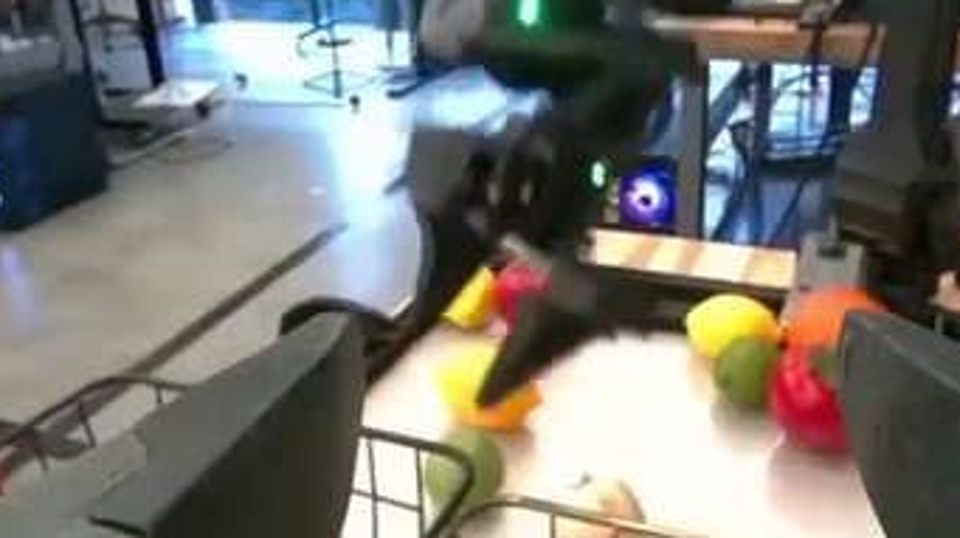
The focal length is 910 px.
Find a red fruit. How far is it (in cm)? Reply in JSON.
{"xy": [803, 401], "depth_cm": 56.4}
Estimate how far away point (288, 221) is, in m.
3.304
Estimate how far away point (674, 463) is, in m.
0.597
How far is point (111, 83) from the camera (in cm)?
478.5
